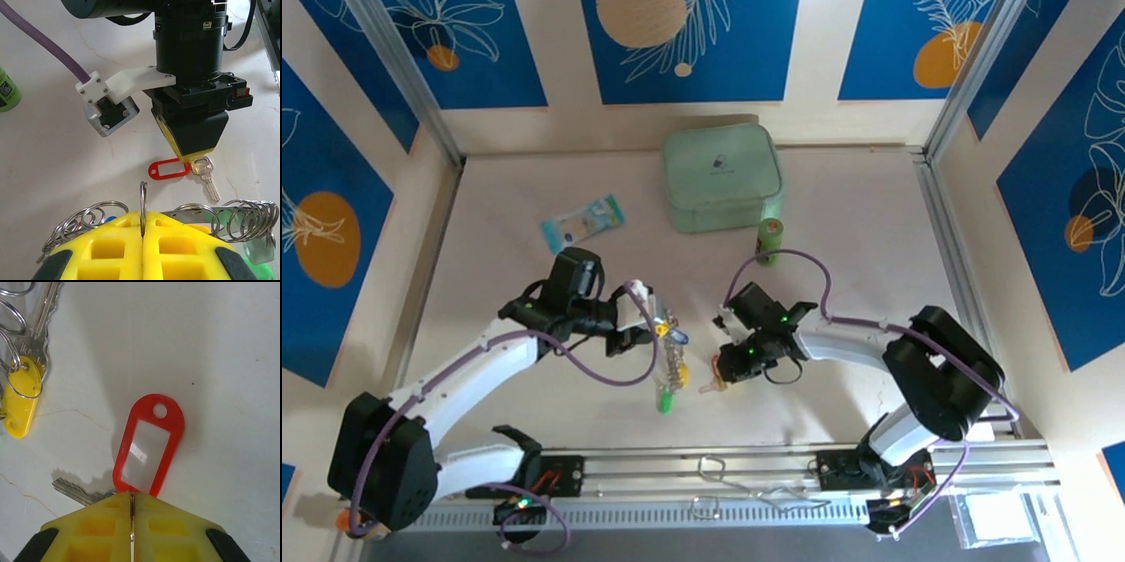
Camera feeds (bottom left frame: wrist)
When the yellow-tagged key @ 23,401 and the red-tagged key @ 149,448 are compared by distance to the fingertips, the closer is the red-tagged key.
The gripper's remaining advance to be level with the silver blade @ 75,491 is 0.02 meters.
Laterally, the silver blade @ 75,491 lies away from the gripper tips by 0.03 meters left.
